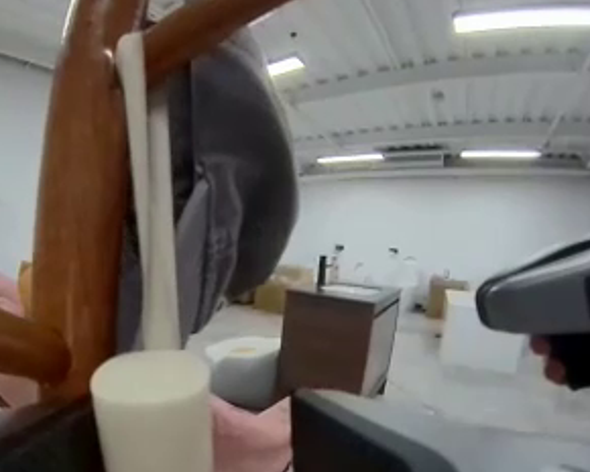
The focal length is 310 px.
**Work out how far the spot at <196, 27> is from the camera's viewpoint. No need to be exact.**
The camera is 9 cm from the spot at <196, 27>.

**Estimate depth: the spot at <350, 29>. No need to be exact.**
The camera is 248 cm from the spot at <350, 29>.

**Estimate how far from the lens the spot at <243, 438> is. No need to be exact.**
Looks like 40 cm.

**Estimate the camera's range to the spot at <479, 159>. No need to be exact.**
477 cm from the camera.

